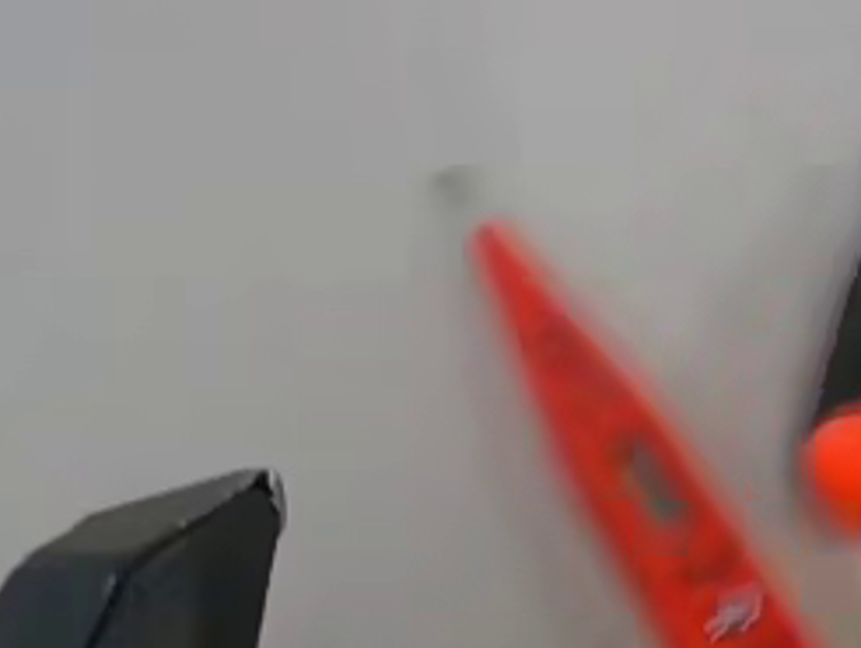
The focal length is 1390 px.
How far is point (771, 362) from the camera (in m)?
0.22
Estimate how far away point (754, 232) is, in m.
0.24
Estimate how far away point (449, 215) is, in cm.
23.2
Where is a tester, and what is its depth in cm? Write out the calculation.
Location: (652, 499)
Opposite edges: (583, 508), (681, 440)
Size in the image = sqrt((681 - 583)^2 + (508 - 440)^2) = 119 px
Real size: about 1.7 cm
Depth = focal length * real size / size in the image = 1390 * 1.7 / 119 = 19.9 cm
